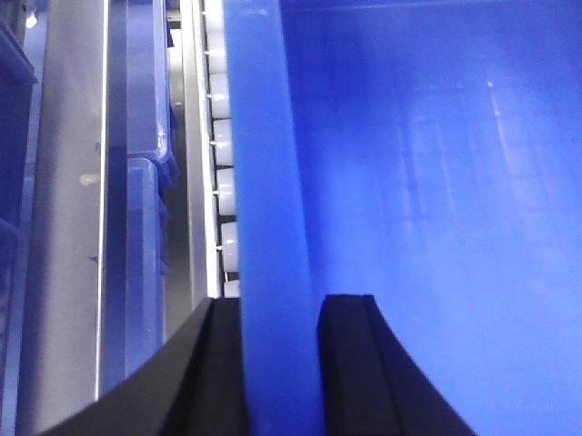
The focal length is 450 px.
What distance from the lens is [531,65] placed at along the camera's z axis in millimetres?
304

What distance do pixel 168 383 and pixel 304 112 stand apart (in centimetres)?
23.8

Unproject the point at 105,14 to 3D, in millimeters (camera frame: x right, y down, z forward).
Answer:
(-124, -130, 319)

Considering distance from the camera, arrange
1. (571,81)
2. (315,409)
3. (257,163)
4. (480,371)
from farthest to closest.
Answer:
(571,81)
(480,371)
(257,163)
(315,409)

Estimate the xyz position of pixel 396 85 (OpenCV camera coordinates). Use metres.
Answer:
(0.076, -0.075, 0.296)

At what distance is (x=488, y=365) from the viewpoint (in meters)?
0.253

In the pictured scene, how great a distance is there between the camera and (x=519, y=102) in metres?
0.296

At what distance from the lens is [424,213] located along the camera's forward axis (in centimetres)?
27.3

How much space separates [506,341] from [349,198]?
12.0 centimetres

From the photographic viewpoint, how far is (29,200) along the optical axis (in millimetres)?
239

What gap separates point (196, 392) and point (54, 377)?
0.197m

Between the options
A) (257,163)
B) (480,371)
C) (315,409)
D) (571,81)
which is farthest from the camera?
(571,81)

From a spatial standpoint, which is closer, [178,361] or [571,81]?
[178,361]

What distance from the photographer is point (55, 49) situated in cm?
30.0

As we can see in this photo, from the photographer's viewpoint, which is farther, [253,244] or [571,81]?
[571,81]

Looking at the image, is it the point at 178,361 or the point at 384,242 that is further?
the point at 384,242

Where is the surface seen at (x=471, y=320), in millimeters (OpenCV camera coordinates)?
(109, 70, 258)

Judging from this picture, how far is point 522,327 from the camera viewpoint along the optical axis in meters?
0.258

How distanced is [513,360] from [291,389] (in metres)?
0.225

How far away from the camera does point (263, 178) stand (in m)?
0.097

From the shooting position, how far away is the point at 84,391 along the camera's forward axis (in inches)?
9.48

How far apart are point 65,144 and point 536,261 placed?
286mm
